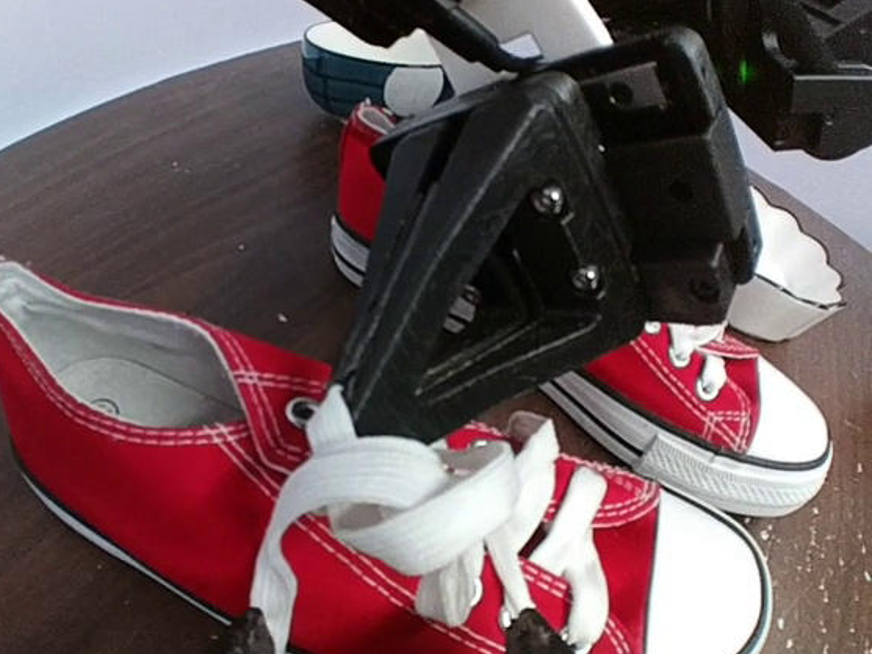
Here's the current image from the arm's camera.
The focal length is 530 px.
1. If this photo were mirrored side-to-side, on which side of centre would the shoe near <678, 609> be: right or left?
left
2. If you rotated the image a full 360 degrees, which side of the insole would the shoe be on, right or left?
right
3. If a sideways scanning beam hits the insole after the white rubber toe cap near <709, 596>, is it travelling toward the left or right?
left
